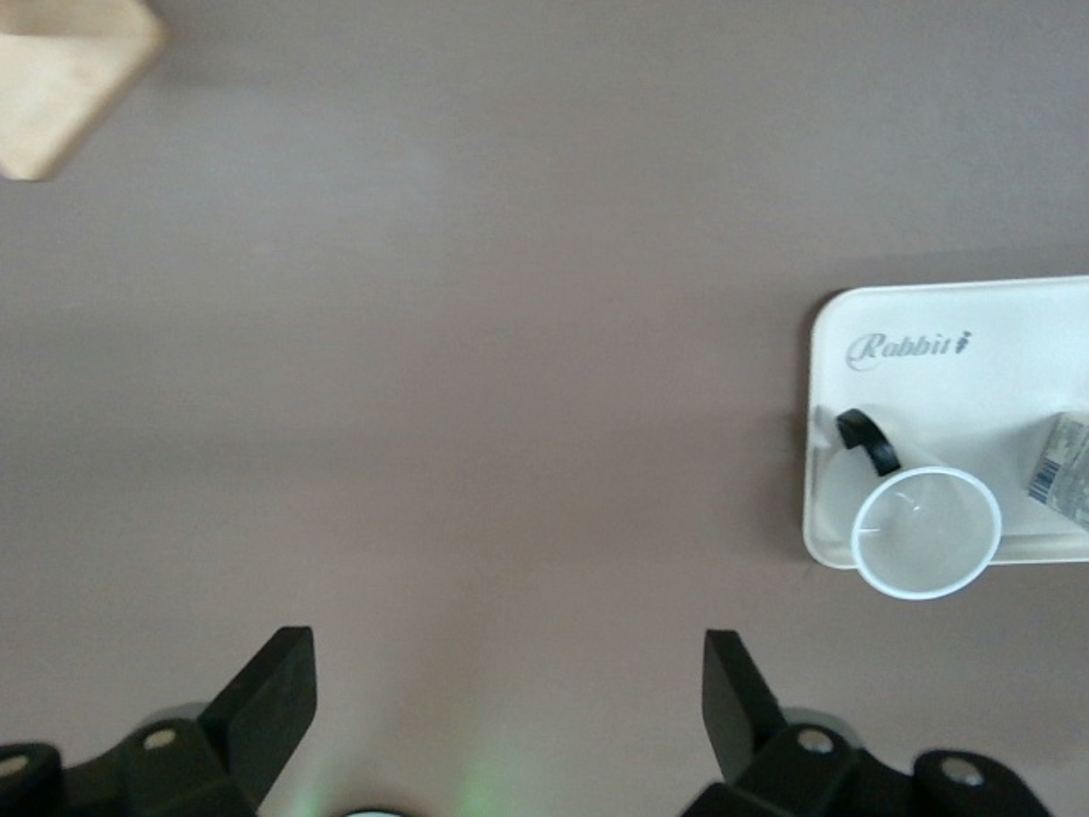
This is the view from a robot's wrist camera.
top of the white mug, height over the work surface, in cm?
About 9.0 centimeters.
